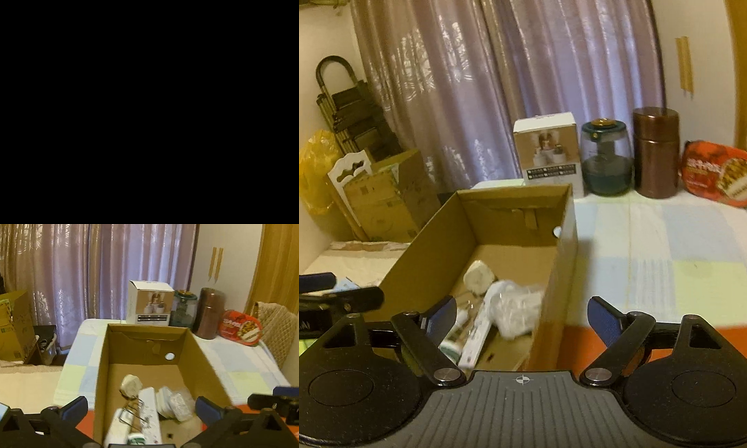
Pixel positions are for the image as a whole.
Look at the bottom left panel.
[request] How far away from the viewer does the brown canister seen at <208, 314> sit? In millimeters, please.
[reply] I'd estimate 624 millimeters.
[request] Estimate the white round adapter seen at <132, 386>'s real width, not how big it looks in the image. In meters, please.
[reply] Around 0.049 meters across.
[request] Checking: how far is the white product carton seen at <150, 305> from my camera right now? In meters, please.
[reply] Around 0.560 meters.
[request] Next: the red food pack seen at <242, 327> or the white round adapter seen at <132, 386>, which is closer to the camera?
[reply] The white round adapter is nearer the lens.
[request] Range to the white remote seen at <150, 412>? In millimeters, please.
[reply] I'd estimate 352 millimeters.
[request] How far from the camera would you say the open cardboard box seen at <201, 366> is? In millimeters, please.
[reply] It's 363 millimeters away.
